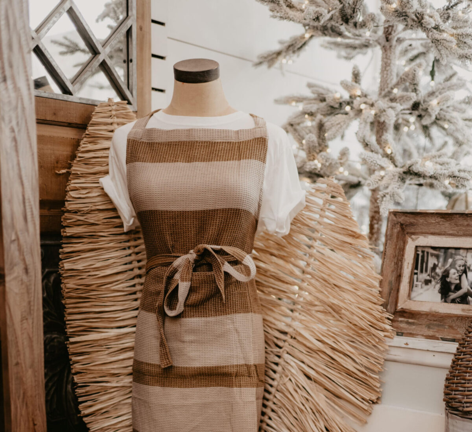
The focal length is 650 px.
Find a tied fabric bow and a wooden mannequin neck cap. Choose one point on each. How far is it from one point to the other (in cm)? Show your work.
Tied fabric bow: at (185, 281), depth ≈ 147.7 cm
Wooden mannequin neck cap: at (196, 71), depth ≈ 155.4 cm
Offset across the image ≈ 50.0 cm
Depth offset = 155.4 - 147.7 = 7.7 cm
Distance = √(offset across the image² + depth offset²) = √(50.0² + 7.7²) = 50.6 cm
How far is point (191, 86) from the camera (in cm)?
157.2
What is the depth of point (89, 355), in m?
1.684
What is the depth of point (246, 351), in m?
1.499
